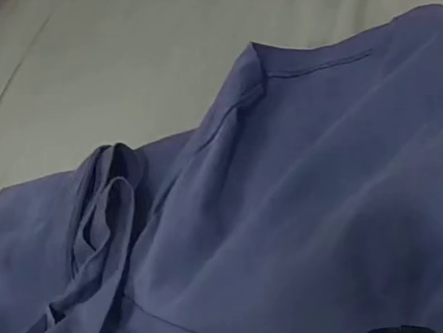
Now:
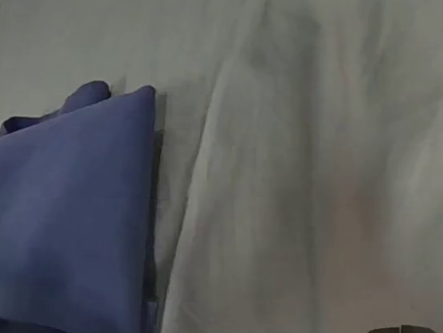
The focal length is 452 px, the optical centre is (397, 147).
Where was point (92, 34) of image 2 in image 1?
[158, 51]
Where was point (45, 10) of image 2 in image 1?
[103, 23]
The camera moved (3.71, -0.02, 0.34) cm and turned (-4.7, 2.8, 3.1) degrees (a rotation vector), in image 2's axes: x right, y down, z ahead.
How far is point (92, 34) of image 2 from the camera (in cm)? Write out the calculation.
Same point in image 1: (158, 51)
Lens distortion: too large to triangulate
Depth ≈ 32.1 cm
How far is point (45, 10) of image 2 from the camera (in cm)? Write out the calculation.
Same point in image 1: (103, 23)
Lens distortion: too large to triangulate
Depth ≈ 38.7 cm
